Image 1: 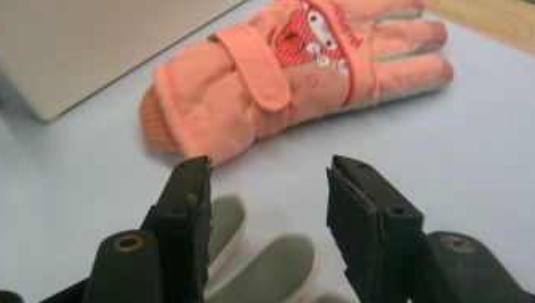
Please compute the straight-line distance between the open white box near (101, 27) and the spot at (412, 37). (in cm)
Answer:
20.3 cm
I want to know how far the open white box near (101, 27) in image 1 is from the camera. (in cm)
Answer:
22.7 cm
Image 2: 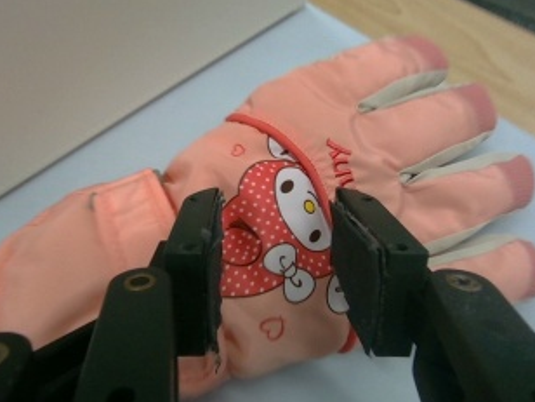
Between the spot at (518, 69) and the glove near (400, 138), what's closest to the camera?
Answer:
The glove near (400, 138)
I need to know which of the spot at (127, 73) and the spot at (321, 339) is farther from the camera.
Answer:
The spot at (127, 73)
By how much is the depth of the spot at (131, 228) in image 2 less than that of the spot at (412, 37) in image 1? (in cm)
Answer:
12.5 cm
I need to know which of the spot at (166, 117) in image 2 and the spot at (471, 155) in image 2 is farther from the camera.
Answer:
The spot at (166, 117) in image 2
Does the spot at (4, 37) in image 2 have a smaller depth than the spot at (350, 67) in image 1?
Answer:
Yes
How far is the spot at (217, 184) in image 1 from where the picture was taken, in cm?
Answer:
20.6 cm
